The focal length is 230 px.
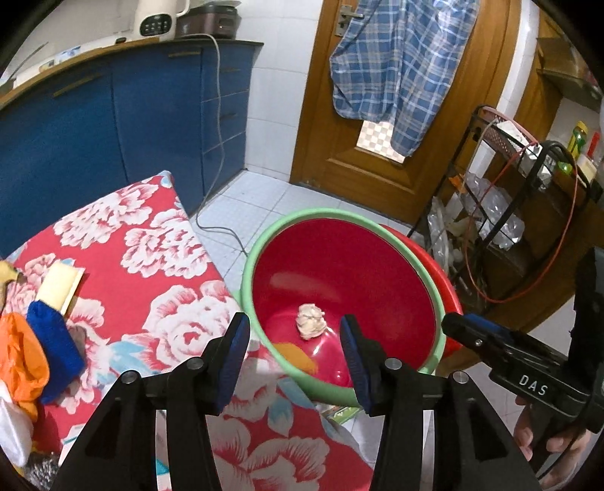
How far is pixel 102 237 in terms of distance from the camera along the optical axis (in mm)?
209

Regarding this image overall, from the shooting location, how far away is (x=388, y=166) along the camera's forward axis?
104.5 cm

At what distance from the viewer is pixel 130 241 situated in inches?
8.43

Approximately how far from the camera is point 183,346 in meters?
0.159

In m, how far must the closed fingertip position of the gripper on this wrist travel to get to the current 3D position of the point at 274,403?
0.073

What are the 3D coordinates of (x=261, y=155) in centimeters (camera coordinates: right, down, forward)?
(-20.0, -59.5, 124.1)

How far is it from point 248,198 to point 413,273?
102.7cm

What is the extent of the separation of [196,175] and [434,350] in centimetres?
103.1

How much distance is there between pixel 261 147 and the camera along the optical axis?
120.8 cm

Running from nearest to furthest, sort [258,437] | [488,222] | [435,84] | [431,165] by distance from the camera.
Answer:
[258,437] < [488,222] < [435,84] < [431,165]

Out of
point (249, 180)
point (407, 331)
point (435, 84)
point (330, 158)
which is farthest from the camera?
point (249, 180)

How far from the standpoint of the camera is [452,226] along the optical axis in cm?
77.0

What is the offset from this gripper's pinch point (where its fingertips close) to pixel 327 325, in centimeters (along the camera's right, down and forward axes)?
(6.1, 9.9, 32.0)

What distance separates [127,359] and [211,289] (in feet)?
0.330

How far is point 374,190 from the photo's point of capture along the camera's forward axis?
3.833 ft

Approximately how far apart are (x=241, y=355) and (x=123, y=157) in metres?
0.719

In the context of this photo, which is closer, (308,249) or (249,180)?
(308,249)

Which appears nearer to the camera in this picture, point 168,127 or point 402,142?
point 168,127

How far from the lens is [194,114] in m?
0.703

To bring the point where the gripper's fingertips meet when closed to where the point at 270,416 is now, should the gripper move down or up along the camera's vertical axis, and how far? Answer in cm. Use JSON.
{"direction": "down", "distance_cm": 7.7}

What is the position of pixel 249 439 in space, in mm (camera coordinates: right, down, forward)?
(-33, 126, 123)

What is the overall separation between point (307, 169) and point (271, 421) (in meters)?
1.244

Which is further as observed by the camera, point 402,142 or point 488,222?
point 402,142

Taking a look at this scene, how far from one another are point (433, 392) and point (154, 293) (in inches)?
8.49

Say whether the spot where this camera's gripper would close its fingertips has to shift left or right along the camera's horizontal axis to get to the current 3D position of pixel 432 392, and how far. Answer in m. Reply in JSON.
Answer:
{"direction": "right", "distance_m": 0.048}

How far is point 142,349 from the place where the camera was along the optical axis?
149mm

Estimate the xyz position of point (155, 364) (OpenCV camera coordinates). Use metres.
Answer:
(-0.110, 0.083, 0.144)
